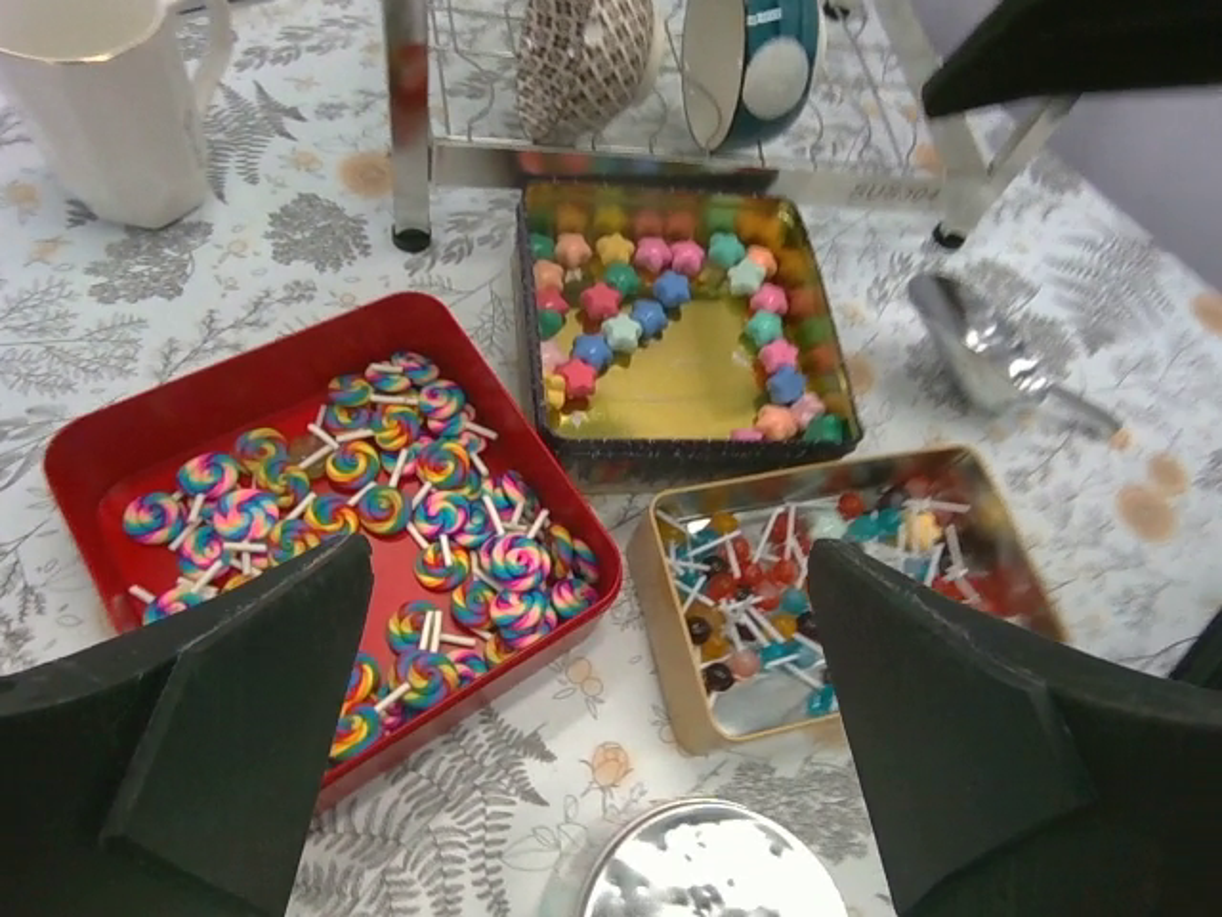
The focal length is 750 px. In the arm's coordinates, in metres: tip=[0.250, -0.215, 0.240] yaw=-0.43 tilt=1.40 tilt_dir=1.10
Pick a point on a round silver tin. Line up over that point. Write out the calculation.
Round silver tin: at (707, 870)
Going straight down, the gripper lands at: (493, 742)
Gap right in the picture ~ 0.060 m
Gap up in the picture ~ -0.053 m
Picture right, in the arm's axes = (cos(yaw), sin(yaw)) = (cos(-0.43), sin(-0.43)) = (0.909, -0.417)
Picture up, in the arm's axes = (-sin(yaw), cos(yaw)) = (0.417, 0.909)
Move = gap right * picture right + gap up * picture up = 0.060 * (0.909, -0.417) + (-0.053) * (0.417, 0.909) = (0.032, -0.073) m
Target = tip + move = (0.250, -0.215) + (0.032, -0.073) = (0.282, -0.288) m
Length of the move = sqrt(0.032**2 + (-0.073)**2) = 0.080 m
Lined up before the move (within 0.02 m)? 0.080 >= 0.02, so no
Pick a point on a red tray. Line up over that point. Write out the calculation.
Red tray: at (115, 449)
Going straight down, the gripper lands at: (493, 742)
Gap right in the picture ~ -0.180 m
Gap up in the picture ~ 0.111 m
Picture right, in the arm's axes = (cos(yaw), sin(yaw)) = (cos(-0.43), sin(-0.43)) = (0.909, -0.417)
Picture up, in the arm's axes = (-sin(yaw), cos(yaw)) = (0.417, 0.909)
Move = gap right * picture right + gap up * picture up = -0.180 * (0.909, -0.417) + 0.111 * (0.417, 0.909) = (-0.117, 0.176) m
Target = tip + move = (0.250, -0.215) + (-0.117, 0.176) = (0.133, -0.039) m
Length of the move = sqrt((-0.117)**2 + 0.176**2) = 0.211 m
Lined up before the move (within 0.02 m)? 0.211 >= 0.02, so no
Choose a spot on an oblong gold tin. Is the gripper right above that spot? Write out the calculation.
Oblong gold tin: at (669, 631)
Going straight down, the gripper lands at: (493, 742)
Gap right in the picture ~ 0.073 m
Gap up in the picture ~ 0.045 m
Picture right, in the arm's axes = (cos(yaw), sin(yaw)) = (cos(-0.43), sin(-0.43)) = (0.909, -0.417)
Picture up, in the arm's axes = (-sin(yaw), cos(yaw)) = (0.417, 0.909)
Move = gap right * picture right + gap up * picture up = 0.073 * (0.909, -0.417) + 0.045 * (0.417, 0.909) = (0.085, 0.010) m
Target = tip + move = (0.250, -0.215) + (0.085, 0.010) = (0.335, -0.205) m
Length of the move = sqrt(0.085**2 + 0.010**2) = 0.086 m
Lined up (within 0.02 m)? 0.086 >= 0.02, so no
